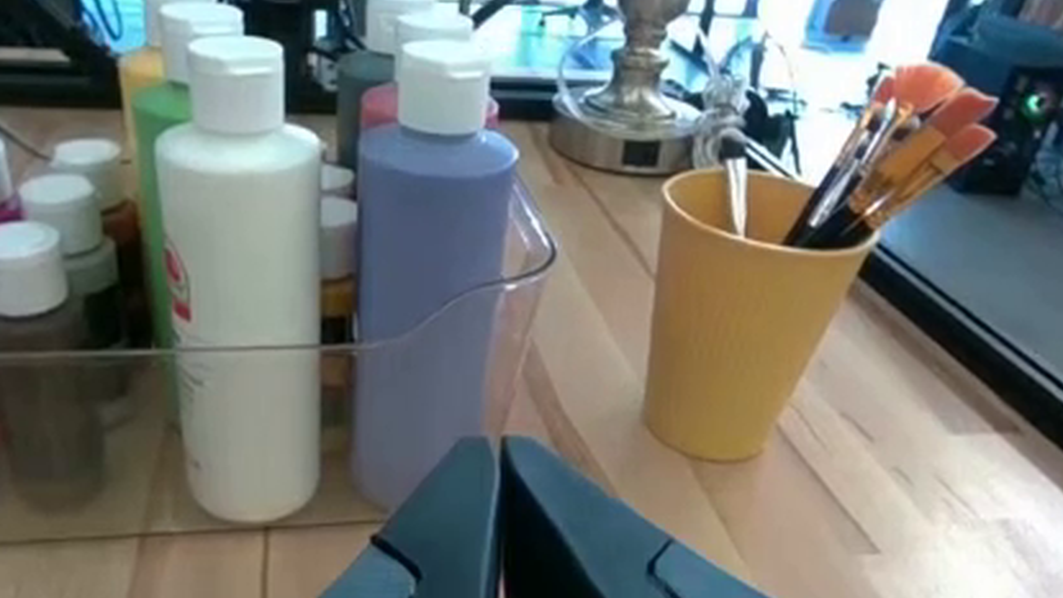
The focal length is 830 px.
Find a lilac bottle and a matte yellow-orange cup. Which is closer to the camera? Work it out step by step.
Lilac bottle: at (435, 162), depth ≈ 24.3 cm
Matte yellow-orange cup: at (751, 293), depth ≈ 30.2 cm
Comparison: 24.3 < 30.2
Answer: lilac bottle
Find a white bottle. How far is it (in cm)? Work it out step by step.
Position in the image: (237, 162)
Endpoints: (170, 279), (319, 279)
Span in the image = 319 − 170 = 149 px
Real span ≈ 4.5 cm
Depth = focal length × real span / span in the image = 830 × 4.5 / 149 = 25.1 cm
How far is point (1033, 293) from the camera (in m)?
2.477
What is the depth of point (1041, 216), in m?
3.029
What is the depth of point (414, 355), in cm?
26.2
